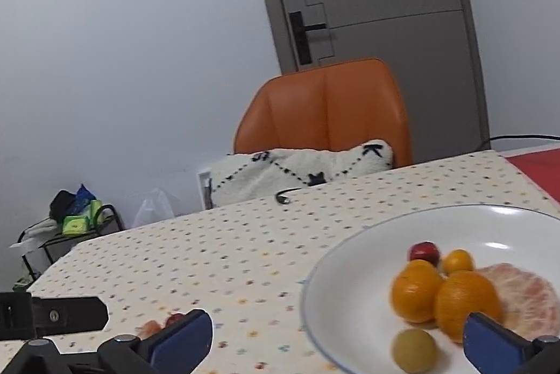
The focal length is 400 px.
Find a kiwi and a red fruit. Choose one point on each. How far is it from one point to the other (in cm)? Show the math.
Kiwi: at (415, 347), depth ≈ 21.3 cm
Red fruit: at (426, 252), depth ≈ 30.3 cm
Offset in the image plane ≈ 5.2 cm
Depth offset = 30.3 − 21.3 = 9.0 cm
Distance = √(offset in the image plane² + depth offset²) = √(5.2² + 9.0²) = 10.4 cm
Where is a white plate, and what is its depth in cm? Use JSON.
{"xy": [352, 323], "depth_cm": 26.9}
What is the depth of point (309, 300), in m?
0.260
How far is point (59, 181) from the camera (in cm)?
177.5
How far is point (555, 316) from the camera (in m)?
0.208
